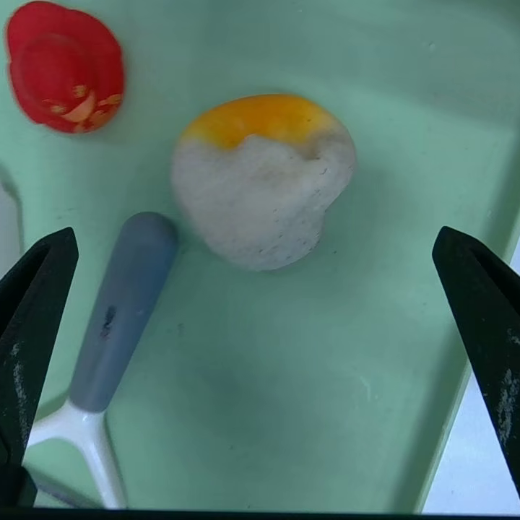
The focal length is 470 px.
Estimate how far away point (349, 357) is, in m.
0.192
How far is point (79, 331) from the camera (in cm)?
20.9
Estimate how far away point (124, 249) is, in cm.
18.5
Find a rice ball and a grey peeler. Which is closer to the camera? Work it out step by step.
Rice ball: pixel (262, 189), depth ≈ 14.8 cm
Grey peeler: pixel (123, 311), depth ≈ 18.6 cm
Depths: 14.8 < 18.6
Closer to the camera: rice ball
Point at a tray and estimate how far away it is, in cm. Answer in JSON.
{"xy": [440, 404], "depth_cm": 18.5}
